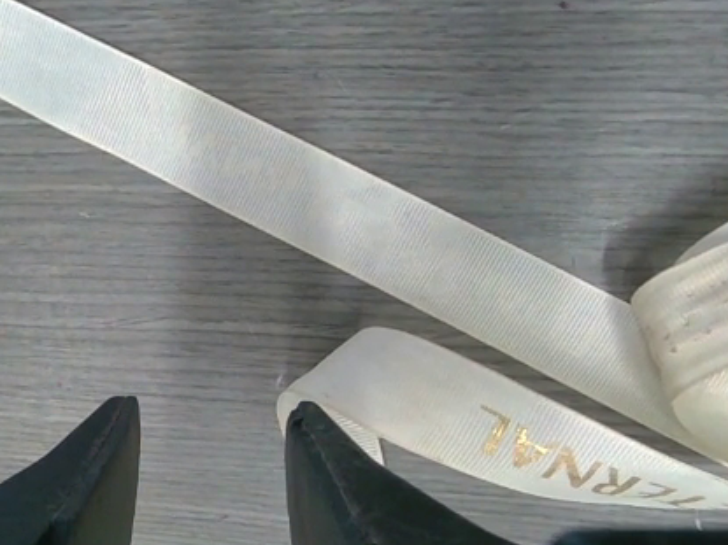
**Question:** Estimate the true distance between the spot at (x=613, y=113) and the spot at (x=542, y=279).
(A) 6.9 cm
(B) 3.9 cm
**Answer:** (B)

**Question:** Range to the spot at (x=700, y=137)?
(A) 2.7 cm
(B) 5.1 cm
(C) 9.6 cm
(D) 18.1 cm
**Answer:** (D)

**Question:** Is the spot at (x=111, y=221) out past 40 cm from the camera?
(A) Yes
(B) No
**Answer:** (B)

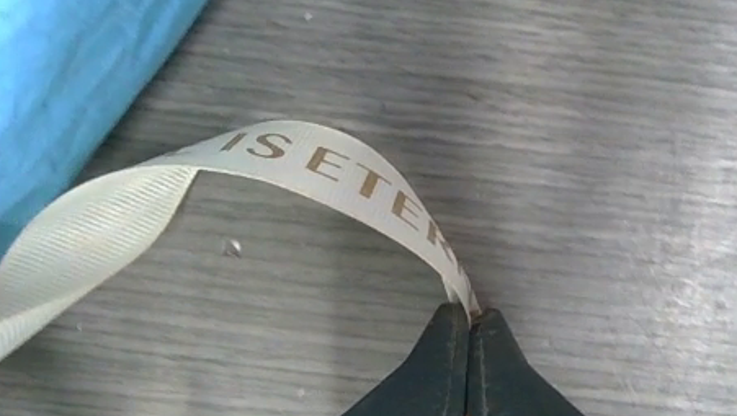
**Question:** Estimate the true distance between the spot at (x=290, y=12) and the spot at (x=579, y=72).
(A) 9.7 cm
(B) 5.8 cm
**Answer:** (B)

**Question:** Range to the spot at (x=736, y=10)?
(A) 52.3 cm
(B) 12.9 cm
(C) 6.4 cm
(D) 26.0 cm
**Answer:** (B)

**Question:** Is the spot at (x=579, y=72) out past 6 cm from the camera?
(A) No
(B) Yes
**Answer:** (B)

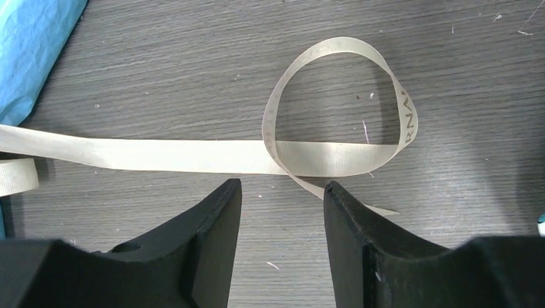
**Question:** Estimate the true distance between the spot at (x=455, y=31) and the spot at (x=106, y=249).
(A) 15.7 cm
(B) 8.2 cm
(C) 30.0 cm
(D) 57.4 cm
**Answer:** (C)

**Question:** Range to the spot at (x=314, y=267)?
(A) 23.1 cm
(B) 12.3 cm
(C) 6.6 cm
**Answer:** (A)

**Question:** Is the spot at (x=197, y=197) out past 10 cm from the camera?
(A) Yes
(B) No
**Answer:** (A)

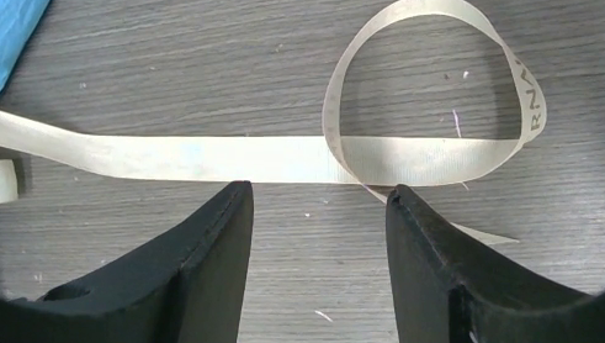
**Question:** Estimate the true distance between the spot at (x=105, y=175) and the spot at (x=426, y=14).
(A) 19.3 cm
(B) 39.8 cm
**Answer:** (A)

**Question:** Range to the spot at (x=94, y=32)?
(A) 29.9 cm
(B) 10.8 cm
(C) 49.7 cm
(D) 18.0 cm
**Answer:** (A)

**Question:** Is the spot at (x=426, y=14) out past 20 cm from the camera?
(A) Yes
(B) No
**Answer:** (A)

